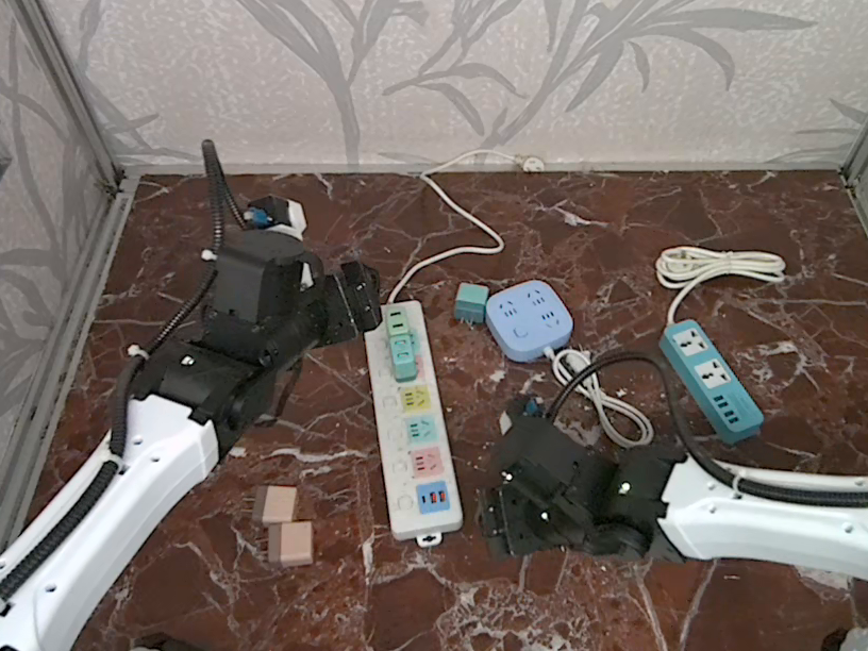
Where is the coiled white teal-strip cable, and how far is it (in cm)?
(677, 265), 110.1 cm
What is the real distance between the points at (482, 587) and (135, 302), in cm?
60.5
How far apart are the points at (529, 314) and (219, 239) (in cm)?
53.4
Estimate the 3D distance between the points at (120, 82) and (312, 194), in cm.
32.2
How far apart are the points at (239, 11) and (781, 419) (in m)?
0.89
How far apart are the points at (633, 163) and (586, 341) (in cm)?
37.5
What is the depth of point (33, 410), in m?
1.04
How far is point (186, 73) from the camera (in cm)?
115.1
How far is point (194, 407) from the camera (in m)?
0.54
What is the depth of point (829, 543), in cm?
50.4
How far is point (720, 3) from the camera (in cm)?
107.0
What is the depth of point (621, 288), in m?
1.11
